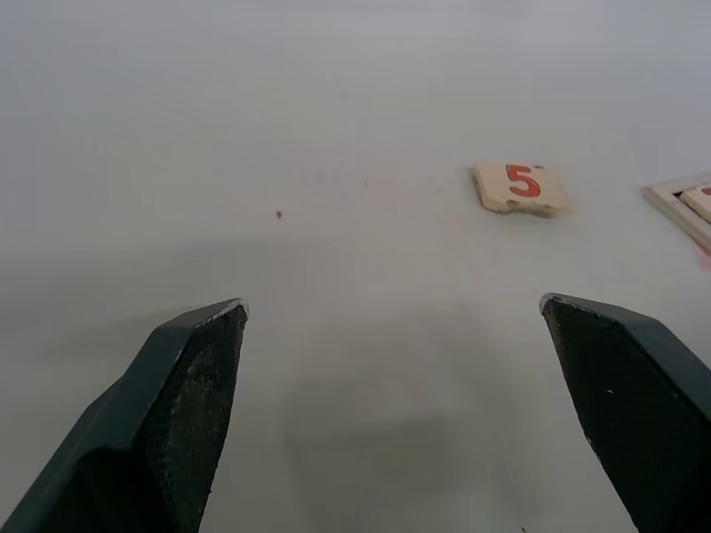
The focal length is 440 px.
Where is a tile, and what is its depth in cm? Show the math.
Location: (517, 188)
Endpoints: (476, 186), (564, 192)
Size in the image = √((564 - 476)² + (192 - 186)²) = 88 px
True size ≈ 3.8 cm
Distance from the camera = focal length × true size / size in the image = 440 × 3.8 / 88 = 19.0 cm
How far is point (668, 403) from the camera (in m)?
0.06
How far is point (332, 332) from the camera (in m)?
0.13
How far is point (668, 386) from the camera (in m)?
0.06
